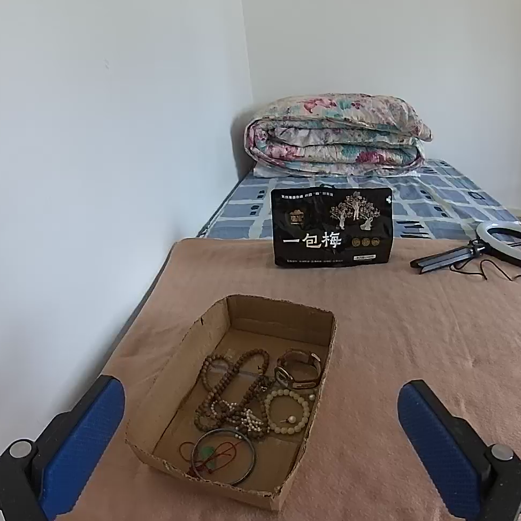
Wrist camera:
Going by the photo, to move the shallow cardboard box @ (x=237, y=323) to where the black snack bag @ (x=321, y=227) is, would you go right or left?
right
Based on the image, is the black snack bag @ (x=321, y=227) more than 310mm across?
no
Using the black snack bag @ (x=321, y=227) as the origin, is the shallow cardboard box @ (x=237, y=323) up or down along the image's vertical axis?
down
